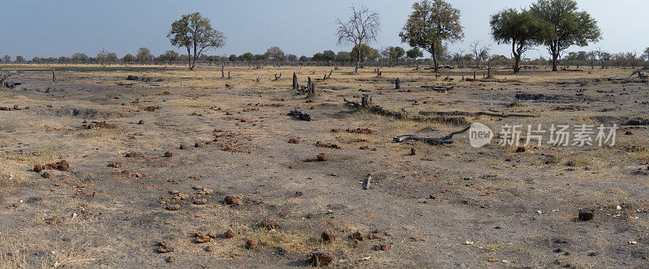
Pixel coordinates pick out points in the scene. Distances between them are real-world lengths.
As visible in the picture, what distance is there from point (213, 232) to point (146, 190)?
2.28 meters

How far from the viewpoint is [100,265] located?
14.9 ft

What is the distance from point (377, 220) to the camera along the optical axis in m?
5.88

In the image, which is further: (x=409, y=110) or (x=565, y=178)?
(x=409, y=110)

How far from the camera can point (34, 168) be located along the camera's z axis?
297 inches

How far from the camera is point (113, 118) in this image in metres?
14.7

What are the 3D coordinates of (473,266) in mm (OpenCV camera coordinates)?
(1537, 1361, 4574)

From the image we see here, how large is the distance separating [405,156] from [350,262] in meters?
5.30

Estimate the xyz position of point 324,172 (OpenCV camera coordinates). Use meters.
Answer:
(-0.01, 0.73, 8.52)

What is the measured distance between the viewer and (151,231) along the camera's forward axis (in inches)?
216

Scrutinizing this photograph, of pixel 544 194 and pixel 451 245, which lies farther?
pixel 544 194

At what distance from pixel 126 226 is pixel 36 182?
253cm

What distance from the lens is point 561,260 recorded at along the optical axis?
4.61 m

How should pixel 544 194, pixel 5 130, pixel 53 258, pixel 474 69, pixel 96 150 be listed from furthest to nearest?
pixel 474 69 → pixel 5 130 → pixel 96 150 → pixel 544 194 → pixel 53 258

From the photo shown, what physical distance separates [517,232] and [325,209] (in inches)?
99.4

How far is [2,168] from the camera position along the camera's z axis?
7.37 meters

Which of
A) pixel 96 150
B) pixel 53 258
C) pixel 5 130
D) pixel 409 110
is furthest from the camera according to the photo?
pixel 409 110

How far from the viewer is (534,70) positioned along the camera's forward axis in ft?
167

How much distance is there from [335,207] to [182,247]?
2.24 metres

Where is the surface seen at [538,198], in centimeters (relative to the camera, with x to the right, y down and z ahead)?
(318, 96, 660)

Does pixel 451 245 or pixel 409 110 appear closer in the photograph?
pixel 451 245

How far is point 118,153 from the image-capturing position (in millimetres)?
9523

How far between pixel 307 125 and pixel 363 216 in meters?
8.52
